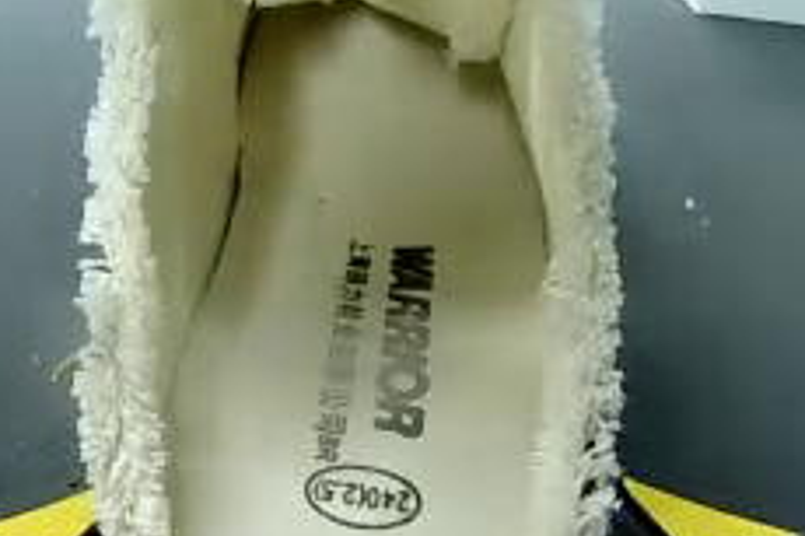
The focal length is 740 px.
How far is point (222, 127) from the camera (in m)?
0.134
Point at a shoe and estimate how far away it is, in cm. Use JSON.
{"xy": [355, 296], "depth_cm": 12.5}
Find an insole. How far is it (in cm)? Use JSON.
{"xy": [355, 387], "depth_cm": 11.3}
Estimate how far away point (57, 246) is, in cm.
18.6
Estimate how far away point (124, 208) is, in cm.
9.6
